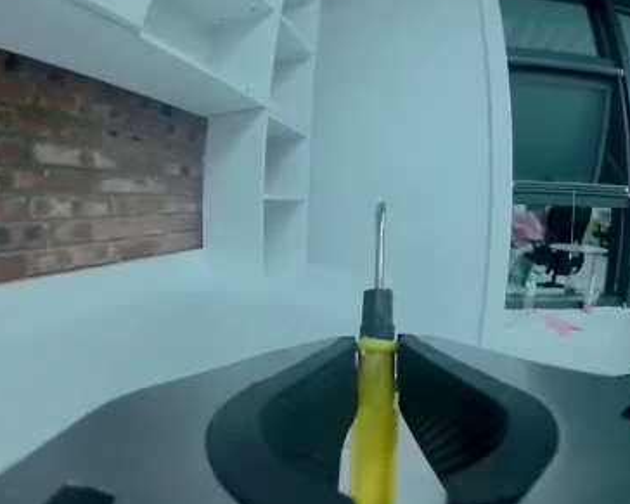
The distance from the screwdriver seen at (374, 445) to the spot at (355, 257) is 1086 millimeters.
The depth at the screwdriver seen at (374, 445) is 98 millimeters.
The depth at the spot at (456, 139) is 927 millimeters.
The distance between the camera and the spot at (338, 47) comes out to 1038 millimeters.
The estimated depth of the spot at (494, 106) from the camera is 837 millimeters.
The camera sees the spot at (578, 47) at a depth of 786 millimeters.
